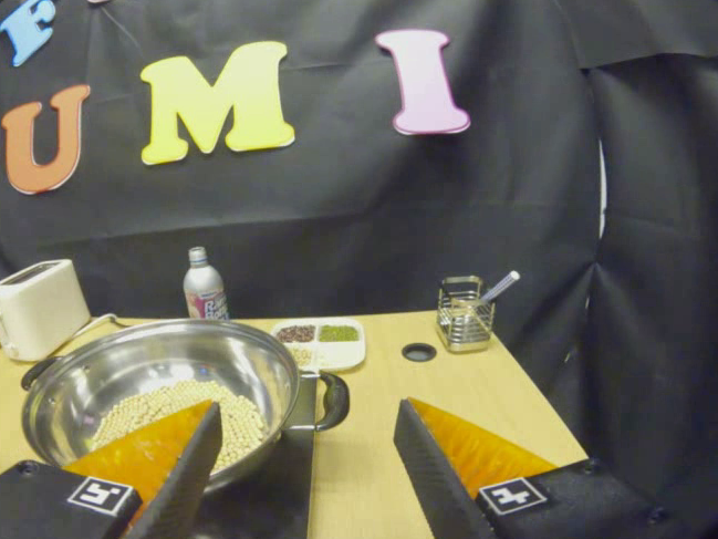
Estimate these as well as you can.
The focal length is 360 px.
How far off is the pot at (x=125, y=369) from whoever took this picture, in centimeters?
37.0 centimeters.
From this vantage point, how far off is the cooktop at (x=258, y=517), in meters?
0.220 meters.
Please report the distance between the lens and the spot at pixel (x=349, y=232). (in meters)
0.803 meters.
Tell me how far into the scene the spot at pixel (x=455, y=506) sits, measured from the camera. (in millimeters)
74 millimeters.
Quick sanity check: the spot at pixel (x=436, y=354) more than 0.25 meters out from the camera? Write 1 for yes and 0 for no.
1
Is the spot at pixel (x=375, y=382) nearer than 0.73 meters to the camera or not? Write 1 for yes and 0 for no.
1
